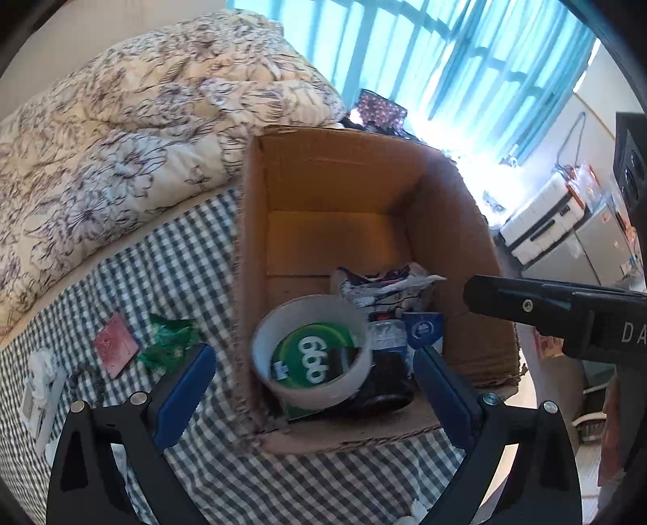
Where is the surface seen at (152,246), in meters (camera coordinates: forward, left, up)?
(0.301, 0.233, 0.042)

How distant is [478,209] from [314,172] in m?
0.190

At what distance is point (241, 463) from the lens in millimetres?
214

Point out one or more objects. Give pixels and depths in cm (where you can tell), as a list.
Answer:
- white tape roll [309, 360]: 20.0 cm
- flowered quilt [121, 141]: 28.1 cm
- green wrapper [170, 341]: 24.5 cm
- red card [115, 345]: 24.2 cm
- cardboard box [251, 242]

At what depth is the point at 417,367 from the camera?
0.342 ft

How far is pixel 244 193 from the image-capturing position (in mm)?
182

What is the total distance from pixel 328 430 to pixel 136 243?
354 mm

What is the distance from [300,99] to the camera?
328mm

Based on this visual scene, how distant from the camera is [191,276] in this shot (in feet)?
0.969

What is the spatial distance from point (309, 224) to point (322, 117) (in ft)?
0.743

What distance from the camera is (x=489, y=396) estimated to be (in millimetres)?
63

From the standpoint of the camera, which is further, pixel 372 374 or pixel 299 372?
pixel 299 372

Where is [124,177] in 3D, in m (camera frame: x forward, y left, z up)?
(0.274, 0.288, 0.150)

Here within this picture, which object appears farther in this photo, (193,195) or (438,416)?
(193,195)

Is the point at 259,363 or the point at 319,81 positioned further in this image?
the point at 319,81

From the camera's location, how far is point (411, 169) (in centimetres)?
27.0

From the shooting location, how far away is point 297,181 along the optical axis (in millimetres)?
293

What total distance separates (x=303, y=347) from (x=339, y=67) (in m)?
1.543
